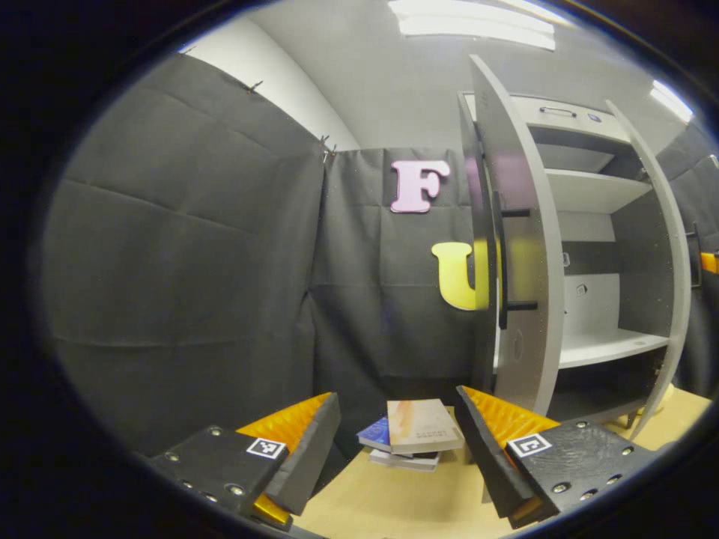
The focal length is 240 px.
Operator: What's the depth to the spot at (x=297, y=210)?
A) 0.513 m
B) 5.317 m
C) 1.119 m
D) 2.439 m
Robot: C
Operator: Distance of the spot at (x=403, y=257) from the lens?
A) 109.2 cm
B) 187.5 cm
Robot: A
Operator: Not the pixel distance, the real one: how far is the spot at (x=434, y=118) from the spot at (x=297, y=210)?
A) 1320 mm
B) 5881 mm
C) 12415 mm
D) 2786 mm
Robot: D
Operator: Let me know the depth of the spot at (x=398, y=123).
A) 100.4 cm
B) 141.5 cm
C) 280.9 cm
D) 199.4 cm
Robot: C
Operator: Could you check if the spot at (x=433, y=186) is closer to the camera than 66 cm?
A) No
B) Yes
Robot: A
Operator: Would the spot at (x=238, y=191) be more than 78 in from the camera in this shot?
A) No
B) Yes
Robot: A
